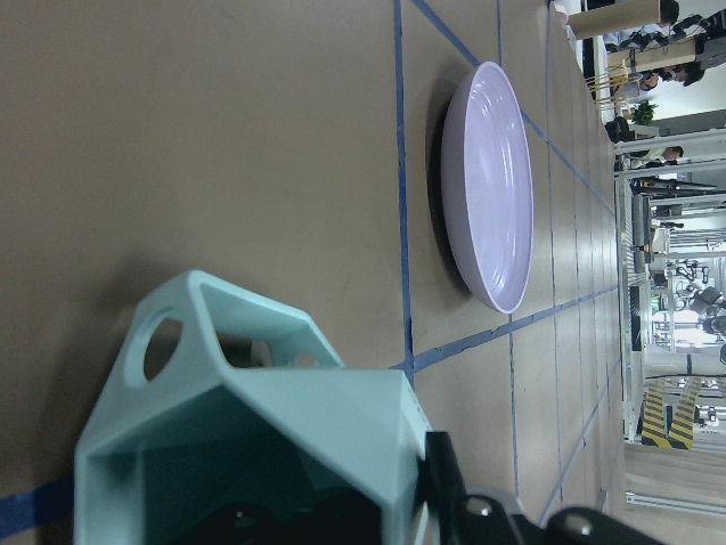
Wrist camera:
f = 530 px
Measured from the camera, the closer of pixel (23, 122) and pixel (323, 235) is pixel (23, 122).
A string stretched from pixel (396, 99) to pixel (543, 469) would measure 51.5 cm.
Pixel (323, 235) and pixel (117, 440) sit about 13.4 cm from each other.
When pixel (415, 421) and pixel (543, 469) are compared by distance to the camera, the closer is pixel (415, 421).
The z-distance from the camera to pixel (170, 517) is 15.7 cm.
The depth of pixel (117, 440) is 13.4 cm.
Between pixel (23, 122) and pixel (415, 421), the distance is 14.6 cm.
